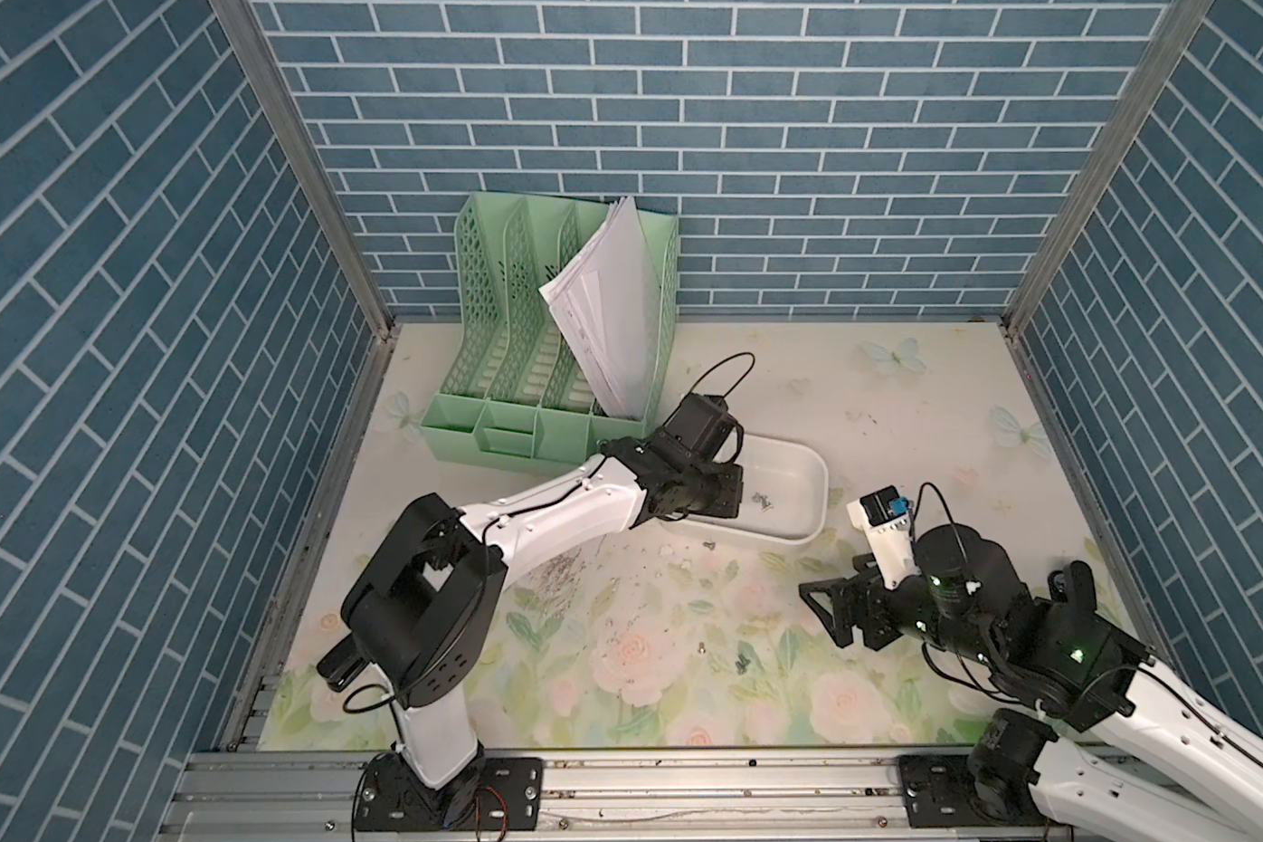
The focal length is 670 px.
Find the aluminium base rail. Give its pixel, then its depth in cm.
(622, 831), 73.3 cm
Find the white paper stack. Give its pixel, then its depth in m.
(609, 301), 0.931 m
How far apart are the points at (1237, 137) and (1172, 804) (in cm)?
72.6
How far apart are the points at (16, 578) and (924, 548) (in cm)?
77.6
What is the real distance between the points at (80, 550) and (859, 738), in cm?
84.0
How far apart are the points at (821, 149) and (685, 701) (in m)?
0.792
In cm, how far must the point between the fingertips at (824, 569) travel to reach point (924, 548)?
18.8
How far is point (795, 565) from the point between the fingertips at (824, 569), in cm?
19.8
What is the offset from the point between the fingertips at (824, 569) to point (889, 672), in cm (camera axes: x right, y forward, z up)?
10.5, 9.9, -15.8
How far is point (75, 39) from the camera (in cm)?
61.7
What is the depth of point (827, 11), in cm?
84.9
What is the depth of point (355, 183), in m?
1.046
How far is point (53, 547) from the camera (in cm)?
59.8
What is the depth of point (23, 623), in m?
0.574
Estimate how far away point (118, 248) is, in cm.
66.9
